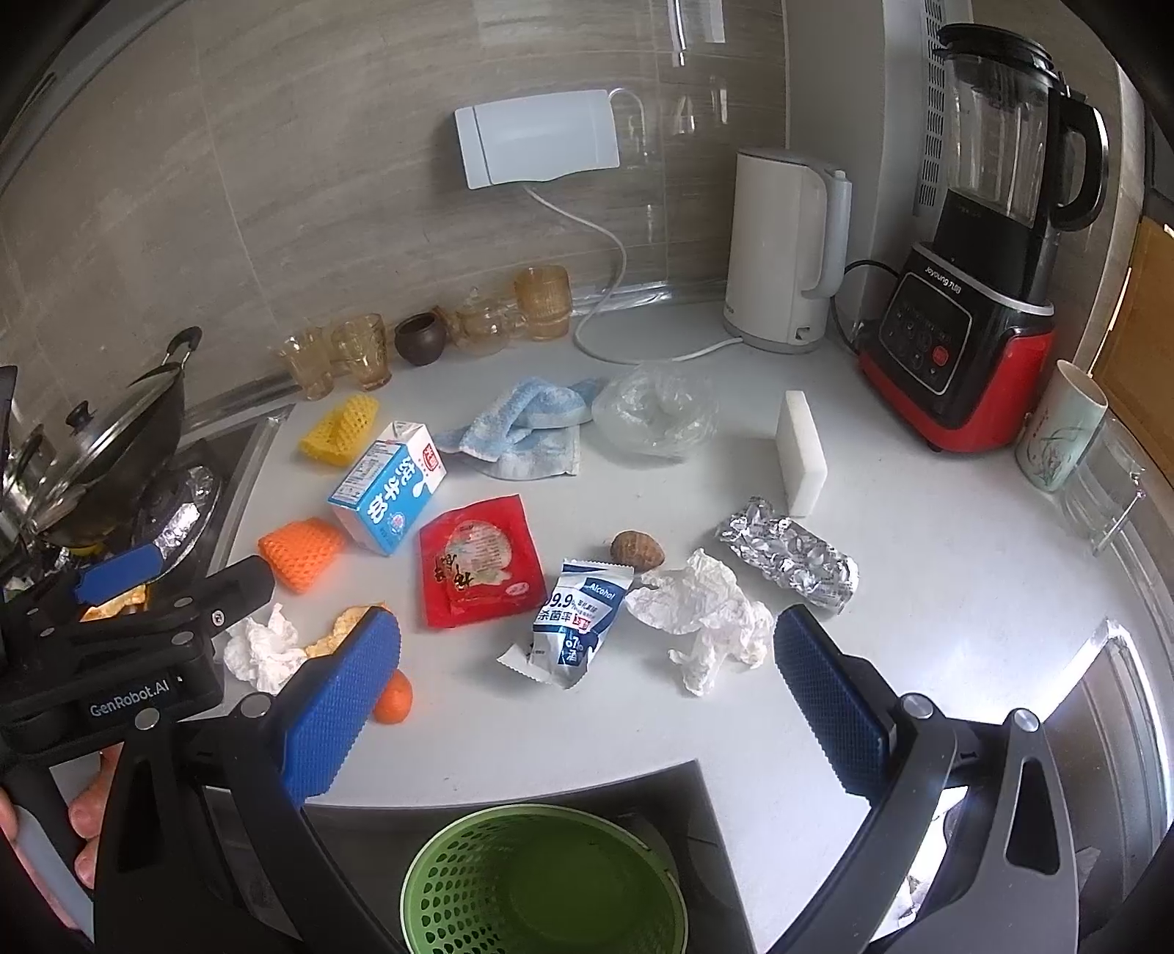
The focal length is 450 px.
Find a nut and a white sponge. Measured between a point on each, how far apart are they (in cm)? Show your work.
Nut: at (635, 549), depth ≈ 31.9 cm
White sponge: at (803, 452), depth ≈ 32.0 cm
Gap across the image ≈ 15.0 cm
Depth gap = 32.0 − 31.9 = 0.1 cm
Distance = √(gap across the image² + depth gap²) = √(15.0² + 0.1²) = 15.0 cm
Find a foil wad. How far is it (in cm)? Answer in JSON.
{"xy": [788, 560], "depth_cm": 31.9}
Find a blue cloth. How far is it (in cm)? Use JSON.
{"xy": [523, 425], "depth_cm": 43.2}
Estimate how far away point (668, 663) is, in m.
0.281
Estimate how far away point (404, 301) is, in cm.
56.6
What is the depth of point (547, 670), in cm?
25.9
